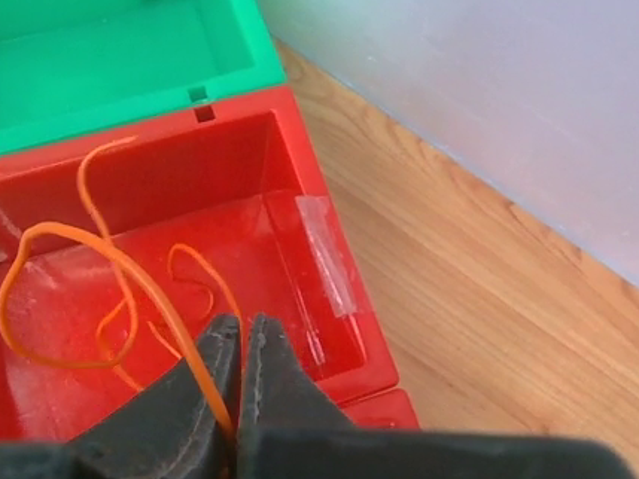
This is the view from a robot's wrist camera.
The red bin @ x=152, y=170 appears at a camera distance of 0.25 m.
The distance from the red bin @ x=152, y=170 to the surface at x=483, y=330 is 0.17 m.
Going straight from the surface at x=446, y=397 to the surface at x=115, y=85 covers 0.22 m.
The range from the camera to the surface at x=483, y=330 is 0.31 m.
Looking at the surface at x=407, y=146 and the surface at x=334, y=476, the camera sits closer to the surface at x=334, y=476.
The camera is separated from the surface at x=362, y=152 by 0.33 m.
The surface at x=620, y=356 is at a depth of 0.31 m.
